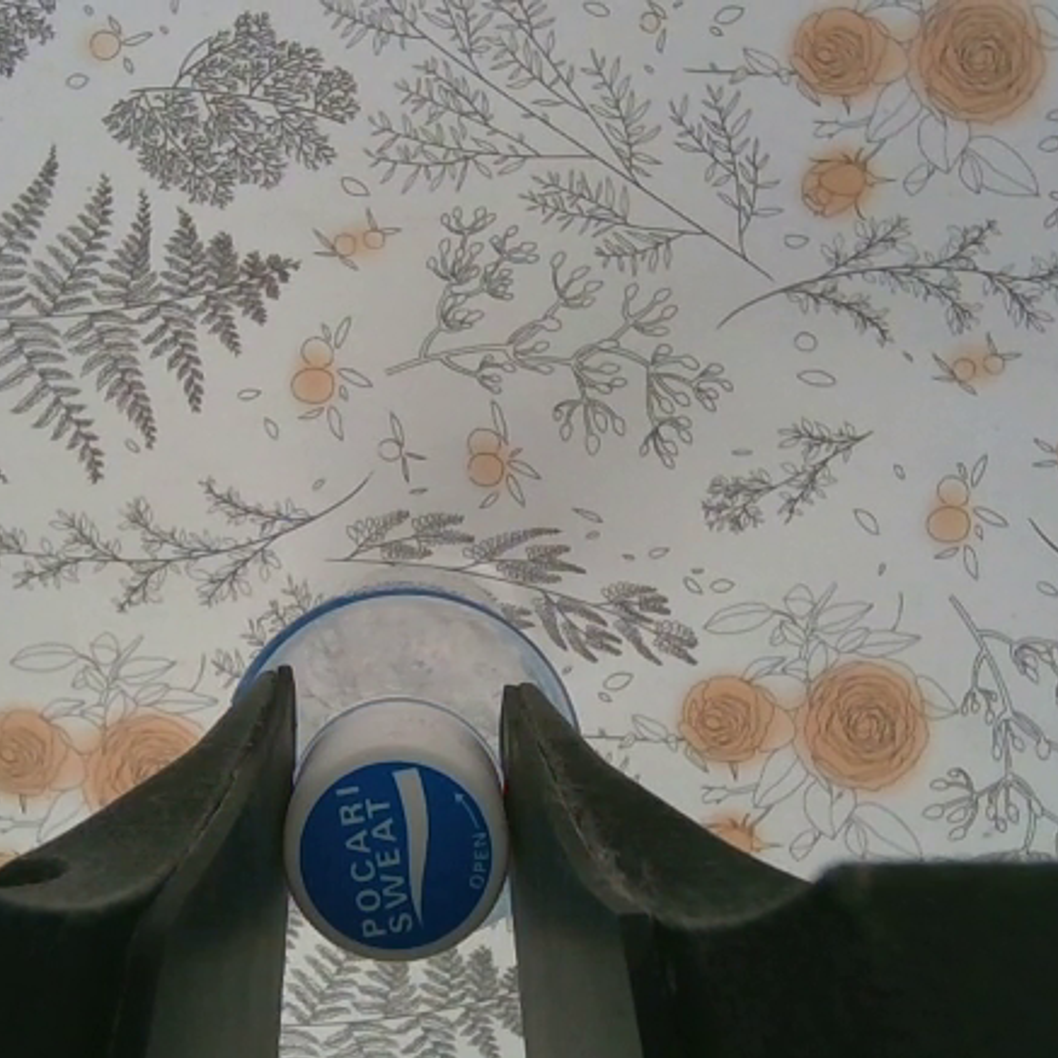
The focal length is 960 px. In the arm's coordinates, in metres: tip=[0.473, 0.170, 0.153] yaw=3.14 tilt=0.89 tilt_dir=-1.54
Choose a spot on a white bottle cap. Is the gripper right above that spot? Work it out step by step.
White bottle cap: pixel (398, 834)
Where the gripper would land: (405, 699)
Offset right in the image: about 0.001 m
Offset up in the image: about -0.014 m
Image right, in the arm's axes = (cos(yaw), sin(yaw)) = (cos(3.14), sin(3.14)) = (-1.000, 0.002)
Image up, in the arm's axes = (-sin(yaw), cos(yaw)) = (-0.002, -1.000)
Move = offset right * image right + offset up * image up = 0.001 * (-1.000, 0.002) + (-0.014) * (-0.002, -1.000) = (-0.001, 0.014) m
Goal = tip + move = (0.473, 0.170) + (-0.001, 0.014) = (0.472, 0.184) m
Length of the move = sqrt((-0.001)^2 + 0.014^2) = 0.014 m
Lined up (within 0.02 m)? 0.014 < 0.02, so yes
